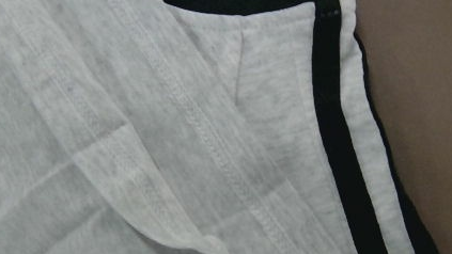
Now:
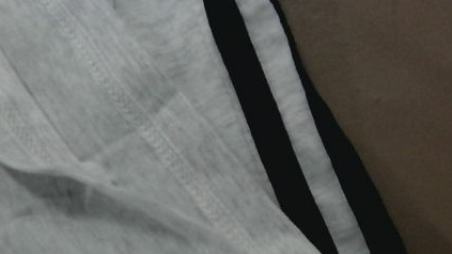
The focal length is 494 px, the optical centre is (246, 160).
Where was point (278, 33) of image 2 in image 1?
[377, 143]
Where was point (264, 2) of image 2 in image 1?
[369, 119]
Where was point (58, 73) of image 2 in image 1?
[183, 154]
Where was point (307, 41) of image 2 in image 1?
[399, 149]
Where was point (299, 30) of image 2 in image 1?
[393, 139]
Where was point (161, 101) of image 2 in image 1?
[271, 187]
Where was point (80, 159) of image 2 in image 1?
[199, 228]
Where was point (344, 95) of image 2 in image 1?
[428, 197]
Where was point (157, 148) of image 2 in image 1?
[265, 226]
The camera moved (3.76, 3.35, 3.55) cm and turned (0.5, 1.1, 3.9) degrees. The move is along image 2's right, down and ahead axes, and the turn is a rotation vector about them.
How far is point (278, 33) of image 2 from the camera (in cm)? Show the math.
In image 1: (377, 143)
Lens distortion: small
With the camera's turn undone = (377, 143) rotated by (-0.5, -1.1, -3.9) degrees = (366, 139)
Disparity in y = 139 - 33 = 106 px
Pixels from centre = 139 - 160 = -21 px
Depth = (focal length * move down - pixels from centre * move ahead) / disparity = (494 * 3.35 - (-21) * 3.55) / 106 = (1654.9 - (-74.55)) / 106 = 1729.45 / 106 = 16.3 cm
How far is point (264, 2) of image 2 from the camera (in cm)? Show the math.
In image 1: (369, 119)
Lens distortion: small
With the camera's turn undone = (369, 119) rotated by (-0.5, -1.1, -3.9) degrees = (356, 116)
Disparity in y = 116 - 2 = 114 px
Pixels from centre = 116 - 160 = -44 px
Depth = (focal length * move down - pixels from centre * move ahead) / disparity = (494 * 3.35 - (-44) * 3.55) / 114 = (1654.9 - (-156.2)) / 114 = 1811.1 / 114 = 15.9 cm
